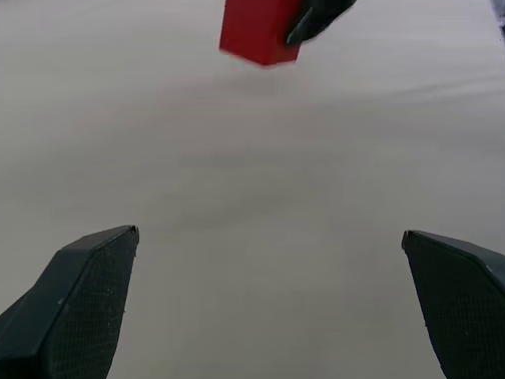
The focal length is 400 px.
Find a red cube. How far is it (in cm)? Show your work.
Location: (263, 2)
Opposite edges: (224, 13), (292, 21)
Apparent span = sqrt((292 - 224)**2 + (21 - 13)**2) = 68 px
True span ~ 3.9 cm
Depth = focal length * true span / apparent span = 400 * 3.9 / 68 = 22.9 cm
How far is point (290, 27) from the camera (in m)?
0.216
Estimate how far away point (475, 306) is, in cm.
7.3
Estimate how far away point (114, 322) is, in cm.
8.4
